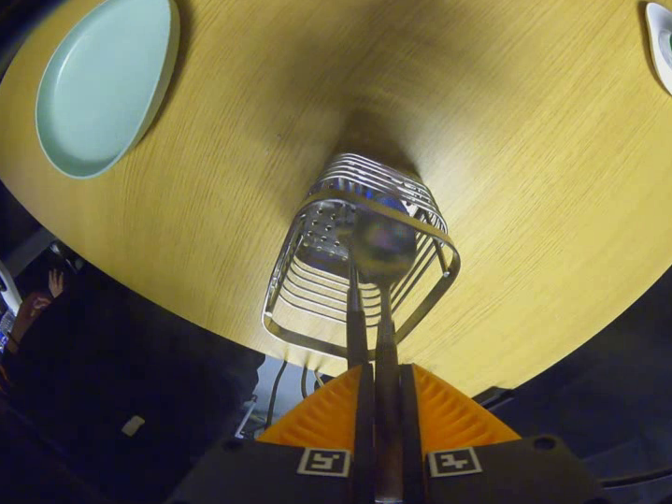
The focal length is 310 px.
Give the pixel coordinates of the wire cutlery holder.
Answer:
[358,261]

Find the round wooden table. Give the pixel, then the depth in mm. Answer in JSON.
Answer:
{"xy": [515, 163], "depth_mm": 179}

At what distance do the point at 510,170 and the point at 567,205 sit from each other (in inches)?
2.50

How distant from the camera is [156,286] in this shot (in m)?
0.31

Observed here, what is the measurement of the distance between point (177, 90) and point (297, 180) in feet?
0.44

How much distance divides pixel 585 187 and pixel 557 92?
91 mm

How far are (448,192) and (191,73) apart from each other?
0.22m

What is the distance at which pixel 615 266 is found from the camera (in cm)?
20.9

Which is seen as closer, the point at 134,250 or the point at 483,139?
the point at 483,139

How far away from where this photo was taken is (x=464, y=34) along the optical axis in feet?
0.44

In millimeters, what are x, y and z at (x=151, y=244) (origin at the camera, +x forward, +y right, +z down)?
(272, -189, -8)

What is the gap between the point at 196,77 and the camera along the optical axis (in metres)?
0.17

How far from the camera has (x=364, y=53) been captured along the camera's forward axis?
155mm

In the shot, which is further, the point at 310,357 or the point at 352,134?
the point at 310,357

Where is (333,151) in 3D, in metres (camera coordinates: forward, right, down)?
(0.198, -0.004, -0.077)

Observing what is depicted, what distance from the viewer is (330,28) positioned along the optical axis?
147 mm

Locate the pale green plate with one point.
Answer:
[104, 79]

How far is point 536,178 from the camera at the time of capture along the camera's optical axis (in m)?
0.18

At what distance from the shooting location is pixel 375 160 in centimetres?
19.6

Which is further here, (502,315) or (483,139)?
(502,315)
